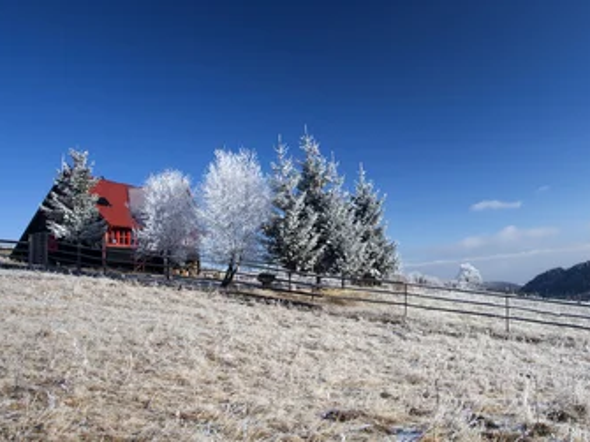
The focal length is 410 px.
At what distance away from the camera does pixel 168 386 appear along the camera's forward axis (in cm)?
728

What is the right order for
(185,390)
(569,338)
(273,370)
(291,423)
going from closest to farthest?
(291,423) → (185,390) → (273,370) → (569,338)

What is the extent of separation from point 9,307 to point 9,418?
10022 millimetres

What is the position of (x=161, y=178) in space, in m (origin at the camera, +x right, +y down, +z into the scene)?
(-8.19, -2.70, 28.45)

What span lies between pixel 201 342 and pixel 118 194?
30638 millimetres

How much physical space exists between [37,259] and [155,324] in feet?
85.6

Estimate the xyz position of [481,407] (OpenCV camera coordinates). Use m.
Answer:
(2.92, 2.93, 5.91)

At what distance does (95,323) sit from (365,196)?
21226mm

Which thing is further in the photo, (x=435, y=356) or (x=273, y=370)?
(x=435, y=356)

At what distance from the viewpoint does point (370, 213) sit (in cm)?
2991

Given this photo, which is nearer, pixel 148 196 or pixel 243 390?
pixel 243 390

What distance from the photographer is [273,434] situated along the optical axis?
5.03 metres

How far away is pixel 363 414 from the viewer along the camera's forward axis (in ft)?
18.7

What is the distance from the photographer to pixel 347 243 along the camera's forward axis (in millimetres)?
24552

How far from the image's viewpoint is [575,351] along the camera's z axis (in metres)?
12.9

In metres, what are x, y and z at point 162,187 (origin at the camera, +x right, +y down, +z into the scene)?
(-7.93, -2.09, 27.89)

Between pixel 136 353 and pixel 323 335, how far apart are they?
577cm

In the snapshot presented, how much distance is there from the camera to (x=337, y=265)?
967 inches

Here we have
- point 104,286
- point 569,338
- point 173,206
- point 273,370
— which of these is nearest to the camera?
point 273,370

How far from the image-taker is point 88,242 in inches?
1228

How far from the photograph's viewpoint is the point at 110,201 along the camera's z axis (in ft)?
121

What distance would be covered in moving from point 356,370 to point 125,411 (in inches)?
182

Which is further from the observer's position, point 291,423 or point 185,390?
point 185,390
